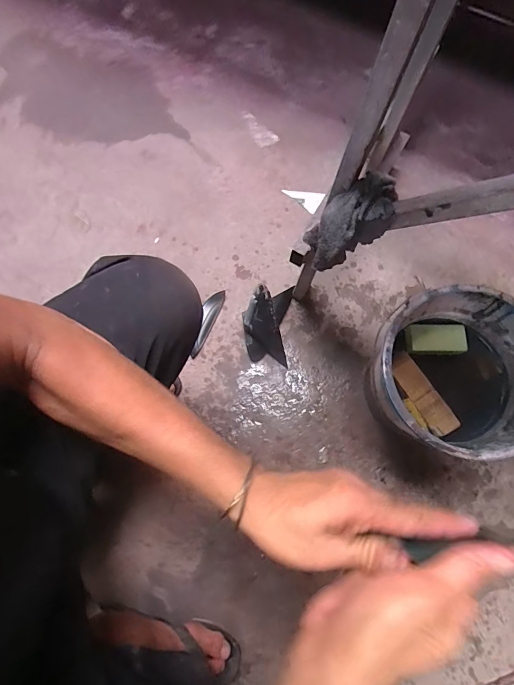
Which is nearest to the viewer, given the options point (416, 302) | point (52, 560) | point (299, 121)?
point (52, 560)

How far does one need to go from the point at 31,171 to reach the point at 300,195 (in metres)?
0.699

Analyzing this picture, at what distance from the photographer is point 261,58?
3.367 ft

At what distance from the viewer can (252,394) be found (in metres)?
0.761

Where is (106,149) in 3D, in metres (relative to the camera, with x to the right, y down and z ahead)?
(-0.391, -0.500, 0.932)

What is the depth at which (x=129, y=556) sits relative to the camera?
68.0 centimetres

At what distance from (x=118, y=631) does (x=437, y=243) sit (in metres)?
0.984

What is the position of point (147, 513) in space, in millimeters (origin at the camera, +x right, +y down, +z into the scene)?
(-216, 338, 711)

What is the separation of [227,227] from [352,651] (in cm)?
81.5

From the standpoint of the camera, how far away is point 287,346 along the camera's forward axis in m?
0.788

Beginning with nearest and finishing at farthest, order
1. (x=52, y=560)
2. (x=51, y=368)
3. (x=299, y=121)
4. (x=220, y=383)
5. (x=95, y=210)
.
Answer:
(x=51, y=368)
(x=52, y=560)
(x=220, y=383)
(x=95, y=210)
(x=299, y=121)

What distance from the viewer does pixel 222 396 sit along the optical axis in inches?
29.87

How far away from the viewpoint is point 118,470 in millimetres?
722

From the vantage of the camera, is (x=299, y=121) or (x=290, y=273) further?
(x=299, y=121)

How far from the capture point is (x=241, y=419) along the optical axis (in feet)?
2.439

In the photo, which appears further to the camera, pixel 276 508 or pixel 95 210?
pixel 95 210

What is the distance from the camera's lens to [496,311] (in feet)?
1.976

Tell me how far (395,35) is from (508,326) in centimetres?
49.2

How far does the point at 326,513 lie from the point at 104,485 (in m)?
0.588

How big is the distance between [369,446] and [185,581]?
443 mm

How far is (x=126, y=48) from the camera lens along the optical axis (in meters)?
1.036

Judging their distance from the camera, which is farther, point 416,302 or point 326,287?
point 326,287

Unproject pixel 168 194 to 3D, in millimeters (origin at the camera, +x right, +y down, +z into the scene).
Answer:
(-221, -369, 895)
